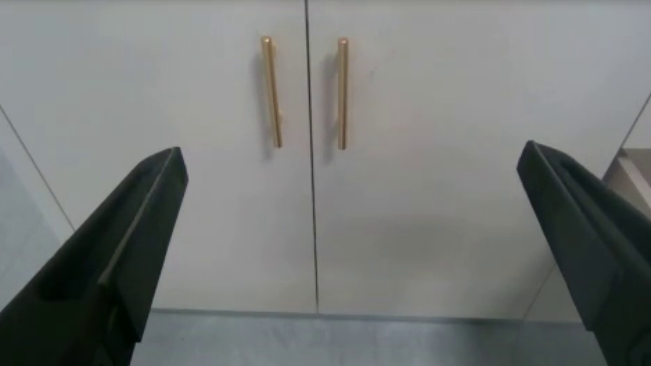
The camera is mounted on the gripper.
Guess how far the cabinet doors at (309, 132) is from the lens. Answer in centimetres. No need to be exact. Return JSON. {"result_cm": 56}
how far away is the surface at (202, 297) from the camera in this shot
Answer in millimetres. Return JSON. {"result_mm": 839}
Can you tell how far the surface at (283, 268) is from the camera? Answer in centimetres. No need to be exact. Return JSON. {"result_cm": 78}
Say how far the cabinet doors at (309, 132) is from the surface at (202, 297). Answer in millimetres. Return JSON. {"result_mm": 442}
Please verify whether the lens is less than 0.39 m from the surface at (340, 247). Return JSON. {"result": false}
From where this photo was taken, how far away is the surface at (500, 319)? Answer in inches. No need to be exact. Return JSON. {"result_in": 37}
